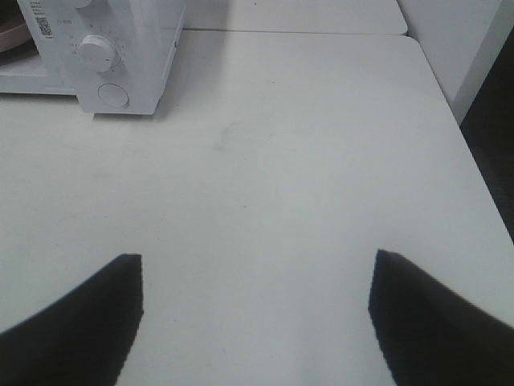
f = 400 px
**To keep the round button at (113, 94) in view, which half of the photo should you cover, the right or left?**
right

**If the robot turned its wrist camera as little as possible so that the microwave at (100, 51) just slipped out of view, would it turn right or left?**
right

